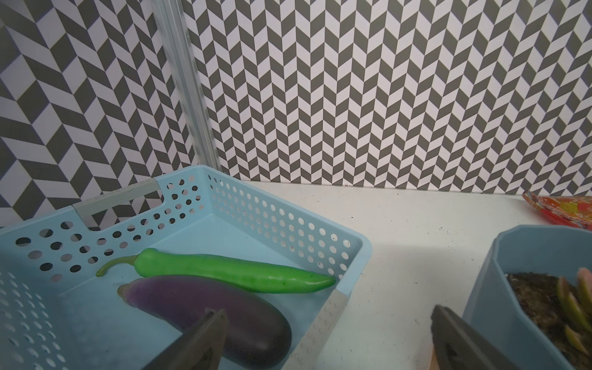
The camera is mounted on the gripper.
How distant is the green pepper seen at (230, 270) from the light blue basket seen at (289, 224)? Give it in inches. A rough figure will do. Roughly 3 in.
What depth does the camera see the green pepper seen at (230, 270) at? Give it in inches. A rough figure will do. Roughly 9 in.
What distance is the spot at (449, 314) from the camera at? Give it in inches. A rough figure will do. Roughly 3 in.
